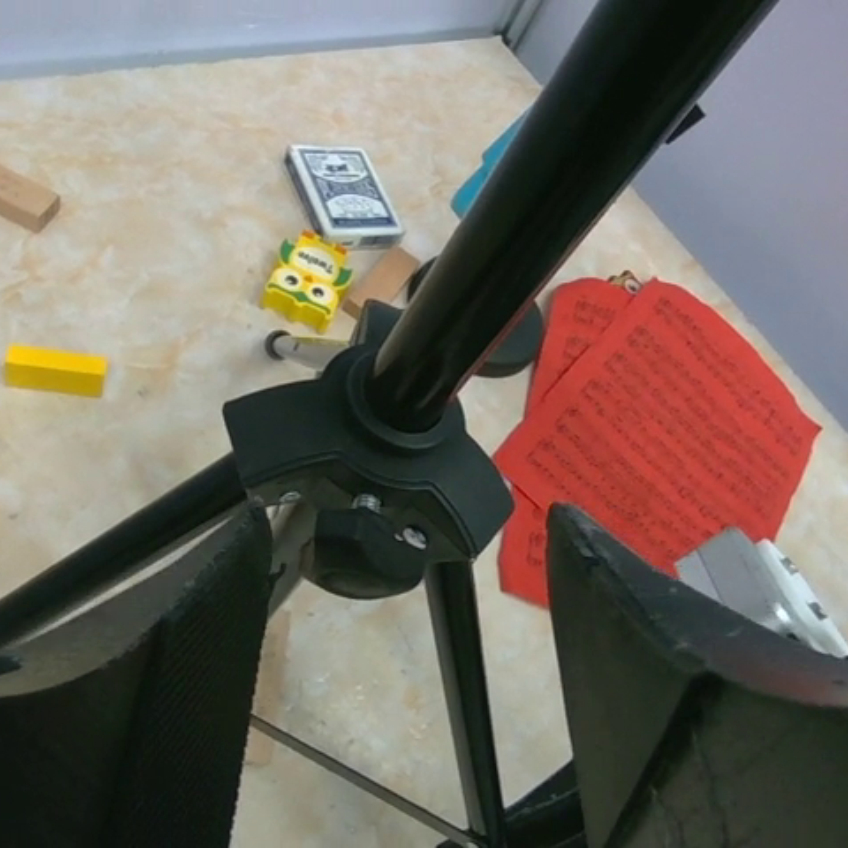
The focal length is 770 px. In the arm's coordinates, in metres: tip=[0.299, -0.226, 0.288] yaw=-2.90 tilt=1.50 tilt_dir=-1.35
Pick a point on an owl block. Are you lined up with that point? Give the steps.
Owl block: pixel (306, 287)
Where the gripper would land if lowered vertically: (378, 562)
Gap right in the image ≈ 0.017 m, after correcting for the viewing angle (in raw pixels, the point is left of the landing spot)
Gap up in the image ≈ 0.301 m
Image right, in the arm's axes = (cos(yaw), sin(yaw)) = (cos(-2.90), sin(-2.90)) = (-0.971, -0.239)
Image up, in the arm's axes = (-sin(yaw), cos(yaw)) = (0.239, -0.971)
Move = gap right × image right + gap up × image up = 0.017 × (-0.971, -0.239) + 0.301 × (0.239, -0.971) = (0.055, -0.296) m
New position = tip + move = (0.299, -0.226) + (0.055, -0.296) = (0.354, -0.522) m
Length of the move = √(0.055² + (-0.296)²) = 0.301 m
Lined up (within 0.02 m)? 0.301 ≥ 0.02, so no
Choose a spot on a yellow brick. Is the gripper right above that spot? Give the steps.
Yellow brick: pixel (41, 370)
Where the gripper would land if lowered vertically: (378, 562)
Gap right in the image ≈ -0.118 m
Gap up in the image ≈ 0.188 m
Image right, in the arm's axes = (cos(yaw), sin(yaw)) = (cos(-2.90), sin(-2.90)) = (-0.971, -0.239)
Image up, in the arm's axes = (-sin(yaw), cos(yaw)) = (0.239, -0.971)
Move = gap right × image right + gap up × image up = -0.118 × (-0.971, -0.239) + 0.188 × (0.239, -0.971) = (0.160, -0.154) m
New position = tip + move = (0.299, -0.226) + (0.160, -0.154) = (0.459, -0.380) m
Length of the move = √(0.160² + (-0.154)²) = 0.222 m
Lined up (within 0.02 m)? 0.222 ≥ 0.02, so no
